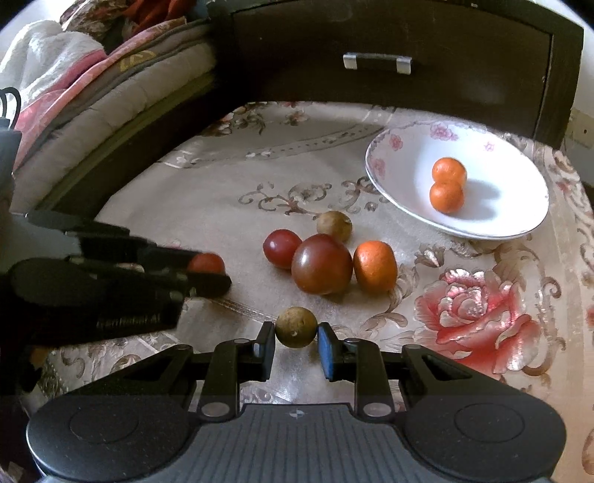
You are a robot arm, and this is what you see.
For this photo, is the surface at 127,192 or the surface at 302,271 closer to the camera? Closer: the surface at 302,271
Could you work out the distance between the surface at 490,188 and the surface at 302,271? The distance is about 21.0 cm.
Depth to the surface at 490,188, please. Around 22.0 cm.
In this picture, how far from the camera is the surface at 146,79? I'd estimate 29.4 cm.
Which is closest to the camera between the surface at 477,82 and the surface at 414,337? Looks like the surface at 414,337.
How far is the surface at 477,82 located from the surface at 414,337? approx 32.3 cm
